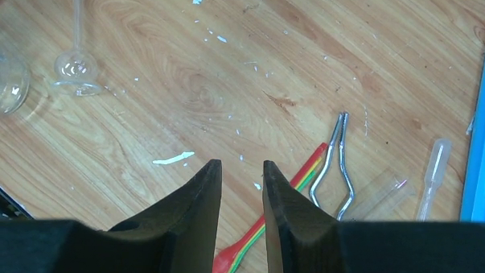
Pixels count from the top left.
Prompt: The small plastic pipette at pixel (442, 147) left of the gripper? (Y/N)
Response: N

Prompt: How far is it, along the gripper's heading, from the fingertips to the small plastic pipette at pixel (442, 147) in meters? Tell me briefly.
Response: I'd say 0.068 metres.

